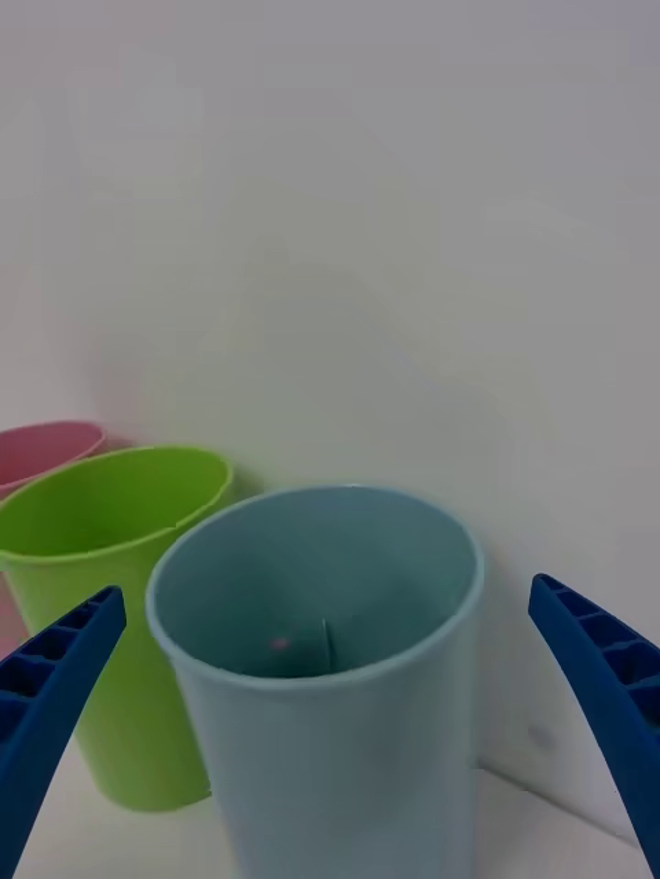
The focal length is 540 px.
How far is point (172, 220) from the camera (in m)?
0.39
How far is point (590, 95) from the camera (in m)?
0.22
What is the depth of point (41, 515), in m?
0.41
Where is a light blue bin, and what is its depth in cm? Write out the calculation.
Location: (381, 756)
Opposite edges: (179, 682), (472, 682)
Size in the image = 472 − 179 = 293 px
Real size ≈ 13.2 cm
Depth = focal length × real size ÷ size in the image = 540 × 13.2 ÷ 293 = 24.3 cm
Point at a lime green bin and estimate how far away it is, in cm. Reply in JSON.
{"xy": [136, 734], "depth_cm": 35.8}
